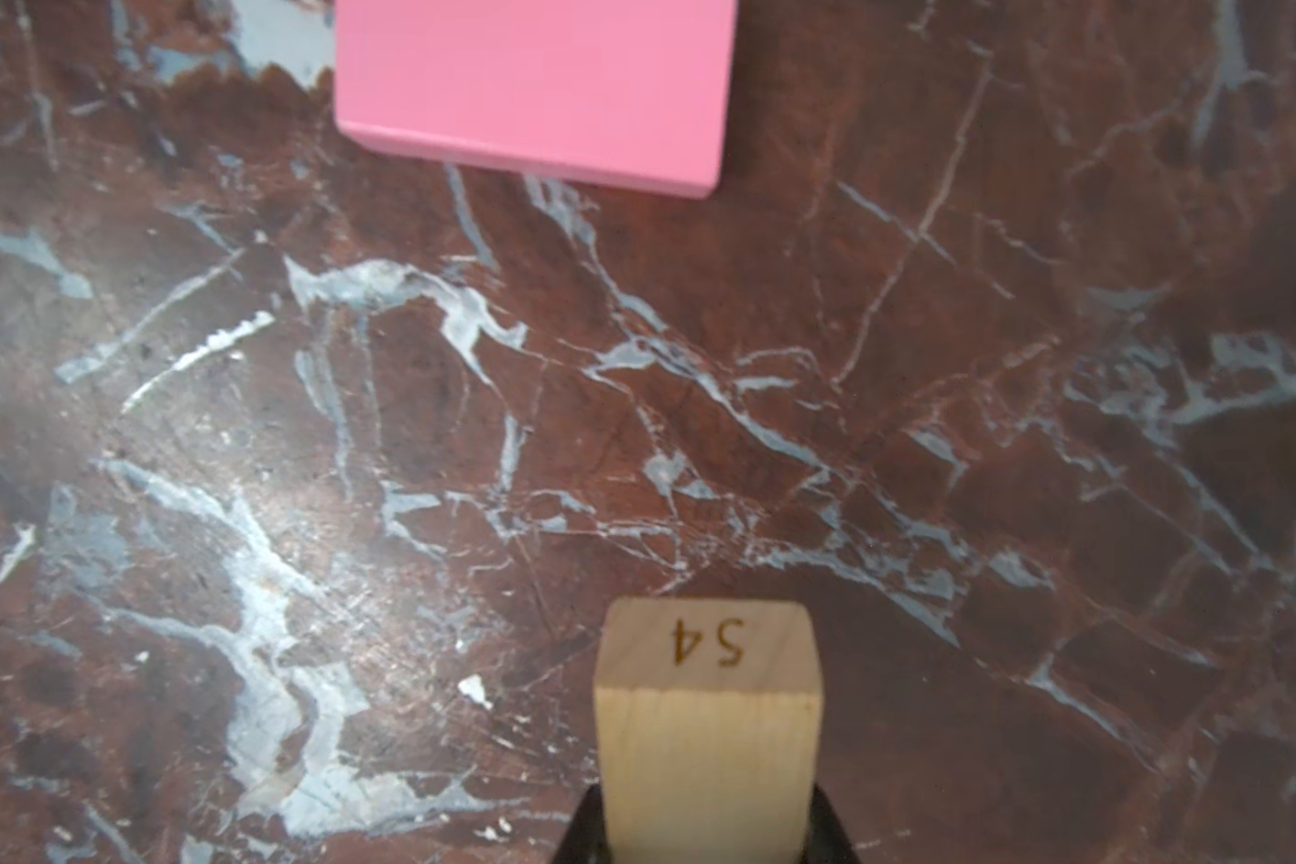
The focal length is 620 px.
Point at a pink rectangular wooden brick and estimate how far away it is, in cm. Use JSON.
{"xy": [520, 58], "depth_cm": 9.8}
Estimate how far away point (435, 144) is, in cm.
9.9
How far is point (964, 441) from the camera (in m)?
0.137
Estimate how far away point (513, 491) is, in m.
0.125
